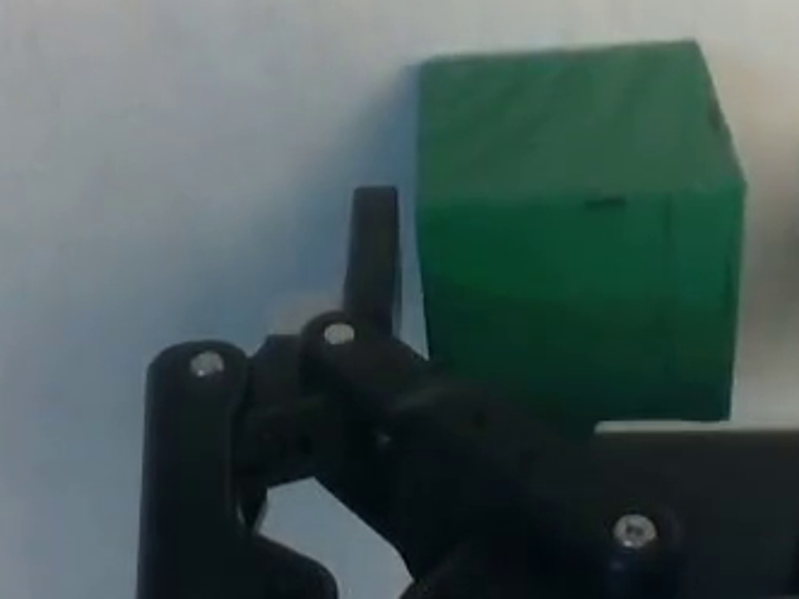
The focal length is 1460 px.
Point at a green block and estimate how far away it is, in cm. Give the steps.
Position in the image: (581, 179)
Opposite edges: (420, 246), (742, 228)
Span in pixels = √((742 - 420)² + (246 - 228)²) = 323 px
Actual span ≈ 4.8 cm
Depth = focal length · actual span / span in pixels = 1460 · 4.8 / 323 = 21.7 cm
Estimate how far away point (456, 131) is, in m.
0.23
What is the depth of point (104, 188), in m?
0.27
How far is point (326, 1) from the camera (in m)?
0.25
